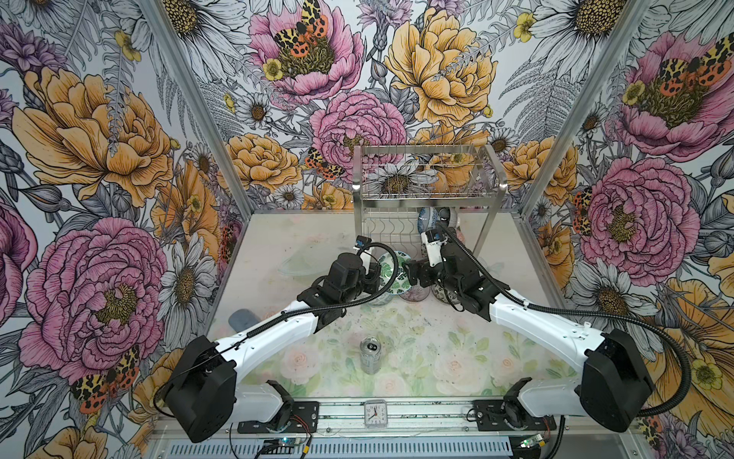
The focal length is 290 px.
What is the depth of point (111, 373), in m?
0.619
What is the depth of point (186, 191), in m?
0.866
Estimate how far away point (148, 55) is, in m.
0.713
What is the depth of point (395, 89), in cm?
89.6
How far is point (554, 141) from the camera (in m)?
1.030
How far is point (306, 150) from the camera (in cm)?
104.1
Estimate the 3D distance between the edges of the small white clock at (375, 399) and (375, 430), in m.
0.066
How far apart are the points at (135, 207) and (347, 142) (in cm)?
63.5
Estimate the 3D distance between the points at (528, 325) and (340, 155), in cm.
81.2
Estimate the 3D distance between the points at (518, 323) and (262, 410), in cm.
53.6
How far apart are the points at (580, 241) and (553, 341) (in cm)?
62.1
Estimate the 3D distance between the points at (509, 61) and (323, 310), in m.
0.855
